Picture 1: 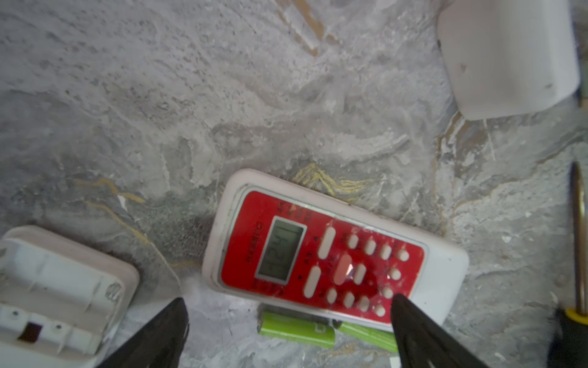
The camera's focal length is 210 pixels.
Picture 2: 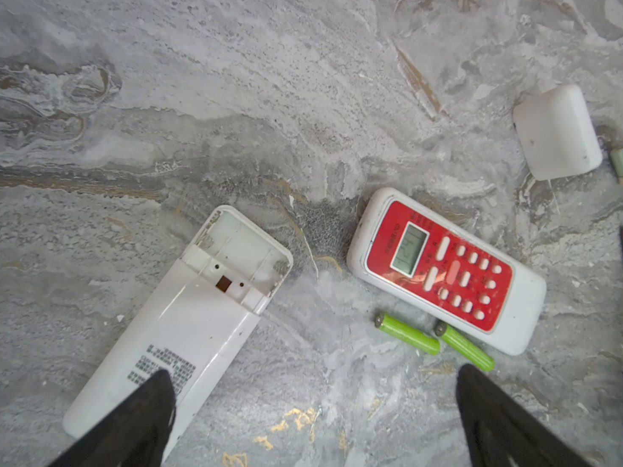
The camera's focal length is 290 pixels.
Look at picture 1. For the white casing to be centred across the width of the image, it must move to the right.
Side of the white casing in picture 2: right.
